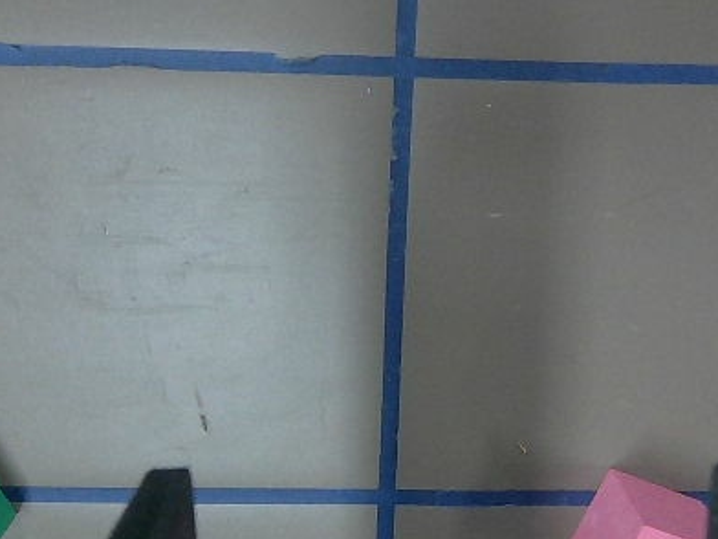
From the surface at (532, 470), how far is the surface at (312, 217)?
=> 19.0cm
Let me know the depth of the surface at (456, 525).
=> 48.9cm
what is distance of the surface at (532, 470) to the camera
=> 48.1cm
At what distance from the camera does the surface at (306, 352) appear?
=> 46.3cm
